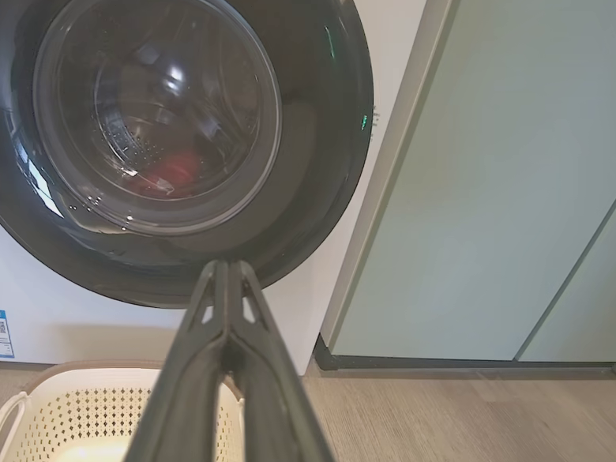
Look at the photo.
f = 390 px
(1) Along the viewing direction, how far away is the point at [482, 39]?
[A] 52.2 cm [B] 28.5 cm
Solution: A
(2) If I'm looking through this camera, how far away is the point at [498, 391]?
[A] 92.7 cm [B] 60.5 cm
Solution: A
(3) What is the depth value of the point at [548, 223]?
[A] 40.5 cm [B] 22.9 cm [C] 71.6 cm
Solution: C
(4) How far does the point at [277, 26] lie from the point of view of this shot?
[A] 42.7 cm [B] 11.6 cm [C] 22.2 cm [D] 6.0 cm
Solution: A
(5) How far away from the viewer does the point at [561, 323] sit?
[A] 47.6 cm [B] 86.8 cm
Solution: B
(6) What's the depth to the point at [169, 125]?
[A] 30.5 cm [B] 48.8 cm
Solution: B
